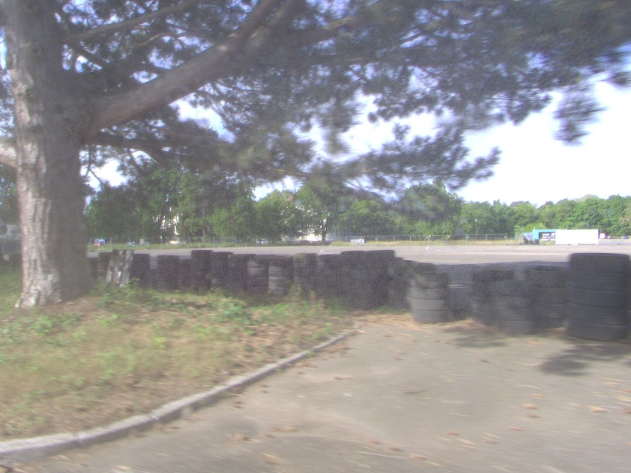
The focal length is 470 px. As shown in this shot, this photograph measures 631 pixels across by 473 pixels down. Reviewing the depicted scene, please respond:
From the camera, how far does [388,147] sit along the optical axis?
38.4 ft

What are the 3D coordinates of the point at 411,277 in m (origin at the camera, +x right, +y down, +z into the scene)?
(1.71, 0.73, 8.88)

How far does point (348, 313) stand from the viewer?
903 centimetres

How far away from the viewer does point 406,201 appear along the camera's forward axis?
10.3 metres

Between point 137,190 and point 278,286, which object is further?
point 137,190

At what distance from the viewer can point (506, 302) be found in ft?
24.3

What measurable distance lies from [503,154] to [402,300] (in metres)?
3.72

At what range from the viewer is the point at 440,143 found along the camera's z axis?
37.5ft

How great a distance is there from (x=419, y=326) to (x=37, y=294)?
235 inches

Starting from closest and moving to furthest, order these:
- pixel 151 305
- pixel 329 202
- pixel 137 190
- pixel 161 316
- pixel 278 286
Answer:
1. pixel 161 316
2. pixel 151 305
3. pixel 278 286
4. pixel 329 202
5. pixel 137 190

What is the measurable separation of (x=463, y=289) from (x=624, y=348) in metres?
6.49

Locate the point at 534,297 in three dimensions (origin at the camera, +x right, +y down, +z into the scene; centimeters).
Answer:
(319, 87, 744)

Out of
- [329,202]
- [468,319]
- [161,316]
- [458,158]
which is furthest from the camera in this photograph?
[458,158]

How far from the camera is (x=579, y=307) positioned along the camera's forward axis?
7.17m

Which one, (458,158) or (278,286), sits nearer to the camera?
(278,286)

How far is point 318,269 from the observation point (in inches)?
436

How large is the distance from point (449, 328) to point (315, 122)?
444 centimetres

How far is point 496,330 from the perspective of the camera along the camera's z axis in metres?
7.73

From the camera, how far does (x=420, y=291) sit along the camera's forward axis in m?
8.20

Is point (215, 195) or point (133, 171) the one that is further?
point (215, 195)

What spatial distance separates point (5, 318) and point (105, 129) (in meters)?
3.12

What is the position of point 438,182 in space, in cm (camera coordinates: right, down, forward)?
(244, -104, 990)

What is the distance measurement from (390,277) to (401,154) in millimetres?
3369
